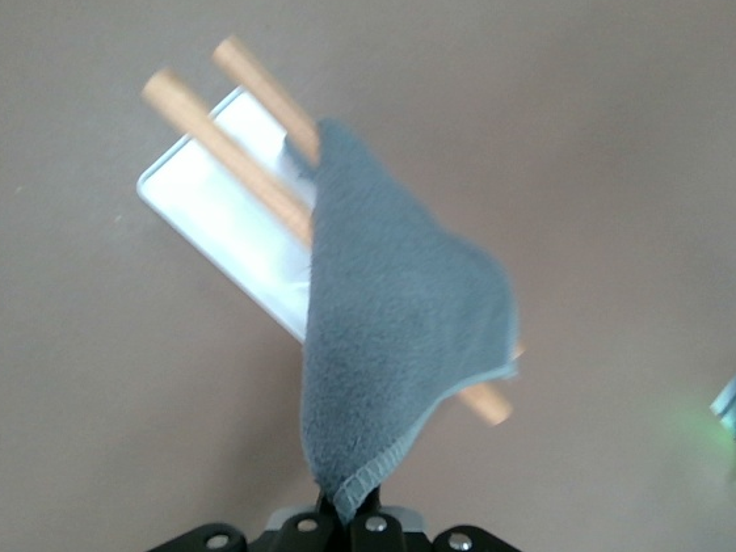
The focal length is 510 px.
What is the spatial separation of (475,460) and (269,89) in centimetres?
32.0

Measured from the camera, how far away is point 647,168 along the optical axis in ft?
1.539

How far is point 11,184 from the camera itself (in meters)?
0.315

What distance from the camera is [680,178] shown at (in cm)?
48.2

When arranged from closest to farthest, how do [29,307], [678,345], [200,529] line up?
1. [200,529]
2. [29,307]
3. [678,345]

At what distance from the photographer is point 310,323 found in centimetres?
16.5

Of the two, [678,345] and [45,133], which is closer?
[45,133]

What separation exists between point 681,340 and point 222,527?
502 millimetres

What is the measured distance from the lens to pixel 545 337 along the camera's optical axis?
0.433 metres

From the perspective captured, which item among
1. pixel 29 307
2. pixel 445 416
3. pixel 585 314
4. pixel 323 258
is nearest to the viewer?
pixel 323 258

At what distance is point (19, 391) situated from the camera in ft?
1.033

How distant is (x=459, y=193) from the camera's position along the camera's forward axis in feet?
1.340

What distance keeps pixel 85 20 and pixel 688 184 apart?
20.43 inches

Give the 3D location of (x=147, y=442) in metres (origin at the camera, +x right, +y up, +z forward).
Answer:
(-0.146, -0.110, 0.336)

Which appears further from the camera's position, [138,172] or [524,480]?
[524,480]

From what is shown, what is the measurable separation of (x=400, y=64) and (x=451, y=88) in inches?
1.79

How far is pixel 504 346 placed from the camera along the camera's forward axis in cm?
21.1

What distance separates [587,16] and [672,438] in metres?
0.404

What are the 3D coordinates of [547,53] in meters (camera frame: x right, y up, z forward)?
(0.154, 0.191, 0.435)

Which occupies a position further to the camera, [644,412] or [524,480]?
[644,412]

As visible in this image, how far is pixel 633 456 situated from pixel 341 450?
17.10 inches

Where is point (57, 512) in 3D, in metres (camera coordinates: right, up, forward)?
(-0.196, -0.149, 0.320)

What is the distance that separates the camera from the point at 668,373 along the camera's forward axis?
0.477 meters
